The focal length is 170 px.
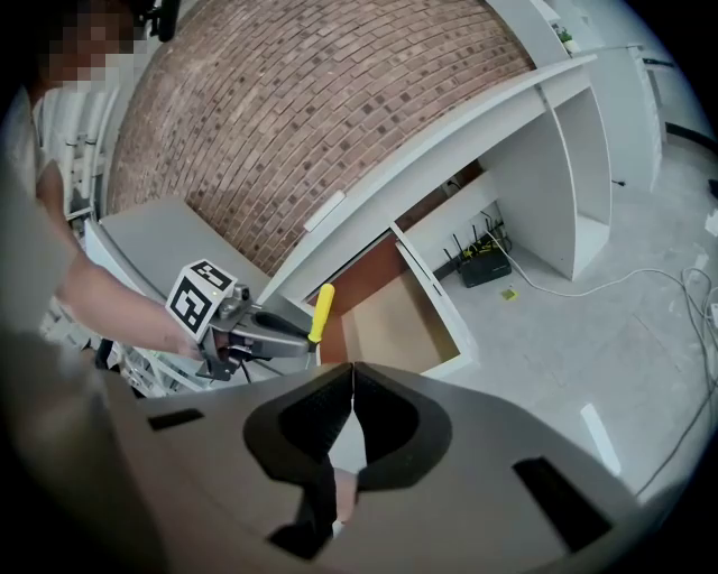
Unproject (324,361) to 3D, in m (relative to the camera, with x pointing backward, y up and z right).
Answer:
(-0.375, -0.189, -0.076)

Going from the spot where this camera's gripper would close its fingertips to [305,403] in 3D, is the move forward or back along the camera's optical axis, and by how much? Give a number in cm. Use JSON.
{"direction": "back", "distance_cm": 4.5}

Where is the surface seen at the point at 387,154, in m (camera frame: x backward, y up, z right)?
(-0.680, 0.597, 0.143)

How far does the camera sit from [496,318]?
60.5cm

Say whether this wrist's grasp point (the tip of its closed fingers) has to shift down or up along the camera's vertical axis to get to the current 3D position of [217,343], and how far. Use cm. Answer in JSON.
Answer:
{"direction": "down", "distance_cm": 2.4}

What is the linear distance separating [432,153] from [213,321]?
0.422 metres

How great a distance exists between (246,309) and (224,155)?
3.161 ft

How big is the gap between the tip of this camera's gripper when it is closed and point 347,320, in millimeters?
414

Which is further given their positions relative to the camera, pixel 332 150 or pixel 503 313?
pixel 332 150

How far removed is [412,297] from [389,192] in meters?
0.244

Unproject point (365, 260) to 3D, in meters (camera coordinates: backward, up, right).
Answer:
(-0.400, 0.050, 0.019)

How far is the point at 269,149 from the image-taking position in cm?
64.4

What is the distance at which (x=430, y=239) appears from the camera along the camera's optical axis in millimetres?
769

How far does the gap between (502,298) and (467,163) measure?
0.662 metres

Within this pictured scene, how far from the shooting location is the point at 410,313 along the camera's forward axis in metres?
0.386

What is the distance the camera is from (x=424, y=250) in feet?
2.626

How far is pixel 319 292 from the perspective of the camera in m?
0.445

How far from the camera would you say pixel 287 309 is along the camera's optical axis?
93.0 cm

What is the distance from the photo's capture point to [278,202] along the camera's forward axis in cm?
79.0

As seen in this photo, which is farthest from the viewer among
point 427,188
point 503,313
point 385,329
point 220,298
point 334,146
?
point 334,146

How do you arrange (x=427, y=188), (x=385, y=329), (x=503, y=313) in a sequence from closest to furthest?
(x=427, y=188)
(x=385, y=329)
(x=503, y=313)

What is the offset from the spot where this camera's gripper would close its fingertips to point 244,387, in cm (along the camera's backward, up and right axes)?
(4.7, 0.7, -4.2)

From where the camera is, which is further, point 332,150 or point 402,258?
point 332,150

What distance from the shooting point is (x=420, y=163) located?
260mm

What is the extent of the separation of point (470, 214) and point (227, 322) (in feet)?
3.106

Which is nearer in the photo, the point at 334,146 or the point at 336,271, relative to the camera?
the point at 336,271

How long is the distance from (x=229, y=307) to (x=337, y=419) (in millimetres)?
187
